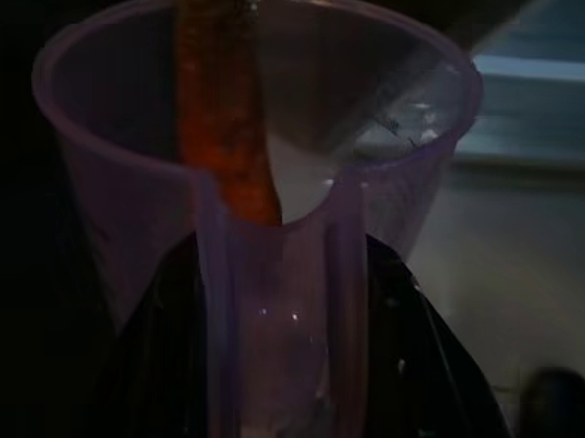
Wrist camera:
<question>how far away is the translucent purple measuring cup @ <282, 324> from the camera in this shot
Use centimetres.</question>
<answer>Maybe 8.7 cm.</answer>
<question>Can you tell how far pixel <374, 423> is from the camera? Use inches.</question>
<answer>The camera is 3.0 in from pixel <374, 423>.</answer>
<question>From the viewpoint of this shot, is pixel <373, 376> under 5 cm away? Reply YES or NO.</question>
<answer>NO.</answer>
